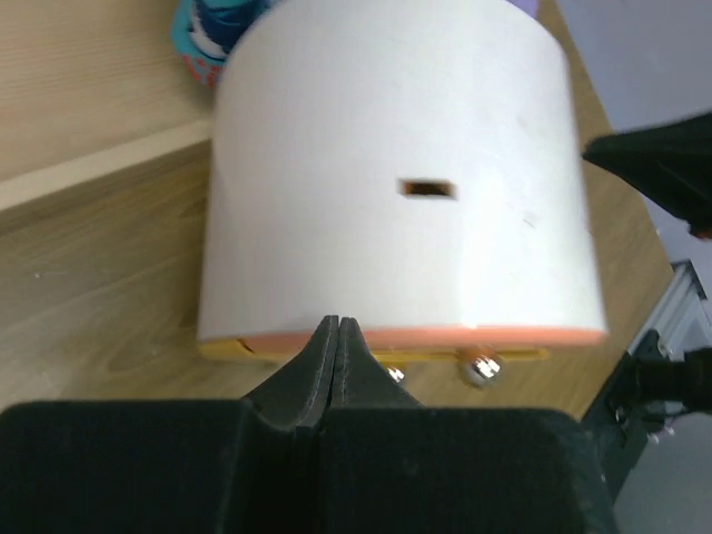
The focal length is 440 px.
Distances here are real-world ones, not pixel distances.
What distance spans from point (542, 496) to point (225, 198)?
0.698ft

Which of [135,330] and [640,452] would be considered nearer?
[135,330]

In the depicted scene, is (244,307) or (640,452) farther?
(640,452)

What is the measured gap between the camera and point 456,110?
185 millimetres

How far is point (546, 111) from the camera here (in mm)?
212

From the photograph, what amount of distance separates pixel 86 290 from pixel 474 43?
299 mm

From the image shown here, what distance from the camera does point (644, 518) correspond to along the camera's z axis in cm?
64.1

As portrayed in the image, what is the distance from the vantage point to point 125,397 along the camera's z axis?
31.5cm

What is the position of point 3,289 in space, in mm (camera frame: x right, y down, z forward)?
(-237, 12, 288)

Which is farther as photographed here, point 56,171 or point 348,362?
point 56,171

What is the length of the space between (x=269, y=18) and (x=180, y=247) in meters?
0.20

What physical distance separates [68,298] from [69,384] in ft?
0.20

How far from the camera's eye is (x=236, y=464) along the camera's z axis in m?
0.04

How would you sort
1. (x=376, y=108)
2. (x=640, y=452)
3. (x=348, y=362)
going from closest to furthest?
(x=348, y=362) < (x=376, y=108) < (x=640, y=452)

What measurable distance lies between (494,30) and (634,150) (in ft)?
0.43

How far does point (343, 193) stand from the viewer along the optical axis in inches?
7.02

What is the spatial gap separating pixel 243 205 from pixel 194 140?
0.15 metres

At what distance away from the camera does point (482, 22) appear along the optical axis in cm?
19.9

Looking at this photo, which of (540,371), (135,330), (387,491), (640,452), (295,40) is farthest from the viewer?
(640,452)

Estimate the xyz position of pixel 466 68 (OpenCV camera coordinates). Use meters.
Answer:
(0.047, -0.090, 0.191)

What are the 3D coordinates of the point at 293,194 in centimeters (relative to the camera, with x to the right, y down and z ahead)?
(-2.8, -3.4, 18.7)

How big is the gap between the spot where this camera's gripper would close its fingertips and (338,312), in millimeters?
20

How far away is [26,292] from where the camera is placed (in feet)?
0.96

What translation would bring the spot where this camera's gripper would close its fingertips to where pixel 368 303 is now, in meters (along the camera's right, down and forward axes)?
(0.010, -0.007, 0.017)

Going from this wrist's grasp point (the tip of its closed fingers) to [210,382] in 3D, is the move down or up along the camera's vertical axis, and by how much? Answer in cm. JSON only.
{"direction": "down", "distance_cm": 7.0}

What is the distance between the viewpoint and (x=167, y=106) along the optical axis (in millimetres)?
357

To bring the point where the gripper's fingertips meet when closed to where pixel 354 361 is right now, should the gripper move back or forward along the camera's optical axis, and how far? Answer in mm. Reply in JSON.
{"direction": "back", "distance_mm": 46}
